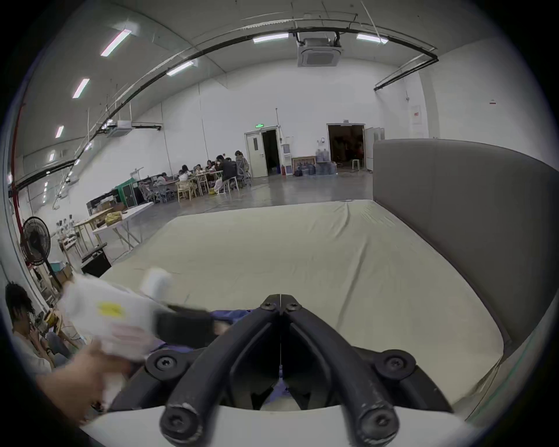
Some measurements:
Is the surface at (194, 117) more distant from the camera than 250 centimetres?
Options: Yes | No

Yes

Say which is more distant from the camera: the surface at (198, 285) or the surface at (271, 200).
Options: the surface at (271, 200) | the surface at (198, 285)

the surface at (271, 200)

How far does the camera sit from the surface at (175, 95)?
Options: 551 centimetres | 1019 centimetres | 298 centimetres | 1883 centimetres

551 centimetres

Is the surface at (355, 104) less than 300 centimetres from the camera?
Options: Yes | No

No

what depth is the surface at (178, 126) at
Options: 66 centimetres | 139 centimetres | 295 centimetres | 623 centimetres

623 centimetres

